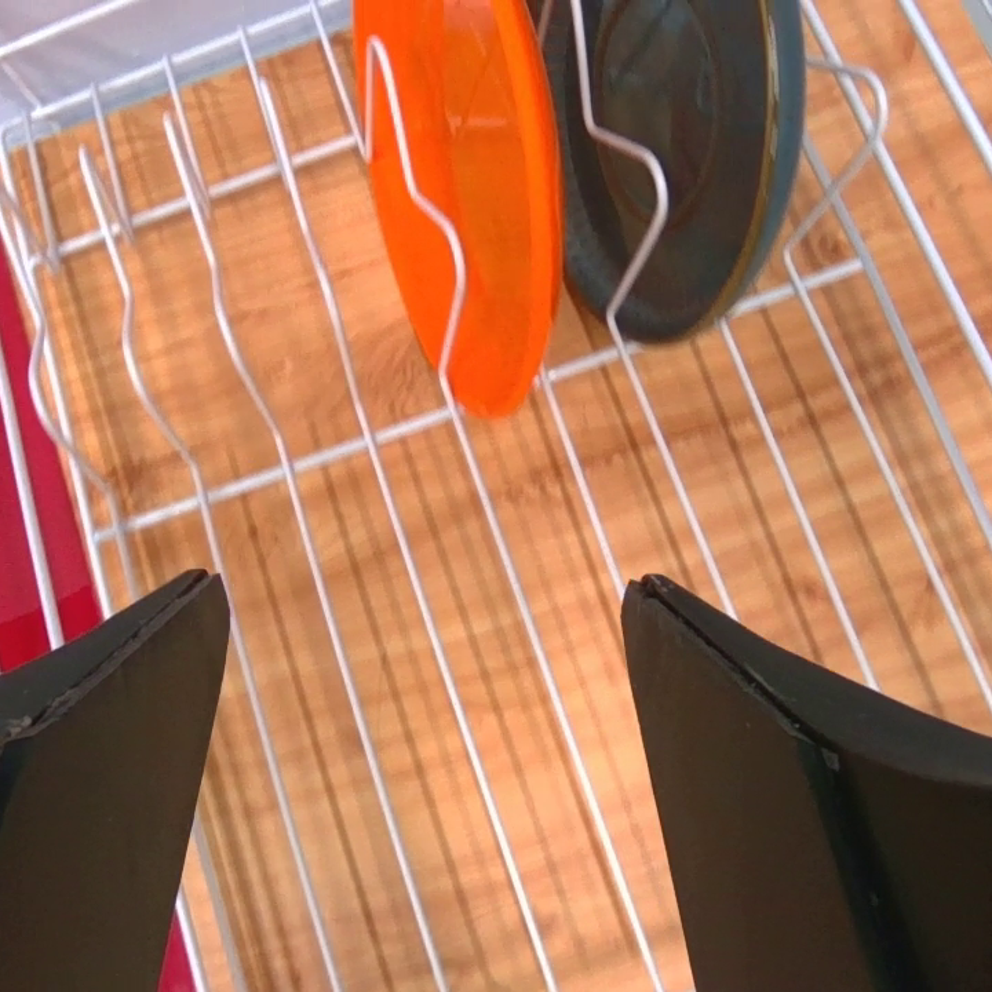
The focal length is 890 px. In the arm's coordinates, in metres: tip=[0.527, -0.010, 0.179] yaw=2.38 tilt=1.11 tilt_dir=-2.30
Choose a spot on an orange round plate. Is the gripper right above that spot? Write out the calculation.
Orange round plate: pixel (463, 208)
Spot straight below the gripper: (457, 648)
Gap right in the image ≈ 0.006 m
Gap up in the image ≈ 0.112 m
Image right, in the arm's axes = (cos(yaw), sin(yaw)) = (cos(2.38), sin(2.38)) = (-0.724, 0.690)
Image up, in the arm's axes = (-sin(yaw), cos(yaw)) = (-0.690, -0.724)
Move = gap right × image right + gap up × image up = 0.006 × (-0.724, 0.690) + 0.112 × (-0.690, -0.724) = (-0.082, -0.077) m
Target = tip + move = (0.527, -0.010) + (-0.082, -0.077) = (0.445, -0.087) m
Distance to move = √((-0.082)² + (-0.077)²) = 0.112 m
Lined up (within 0.02 m)? 0.112 ≥ 0.02, so no
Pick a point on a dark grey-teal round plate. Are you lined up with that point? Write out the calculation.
Dark grey-teal round plate: pixel (679, 166)
Spot straight below the gripper: (457, 648)
Gap right in the image ≈ 0.064 m
Gap up in the image ≈ 0.122 m
Image right, in the arm's axes = (cos(yaw), sin(yaw)) = (cos(2.38), sin(2.38)) = (-0.724, 0.690)
Image up, in the arm's axes = (-sin(yaw), cos(yaw)) = (-0.690, -0.724)
Move = gap right × image right + gap up × image up = 0.064 × (-0.724, 0.690) + 0.122 × (-0.690, -0.724) = (-0.131, -0.044) m
Target = tip + move = (0.527, -0.010) + (-0.131, -0.044) = (0.396, -0.054) m
Distance to move = √((-0.131)² + (-0.044)²) = 0.138 m
Lined up (within 0.02 m)? 0.138 ≥ 0.02, so no
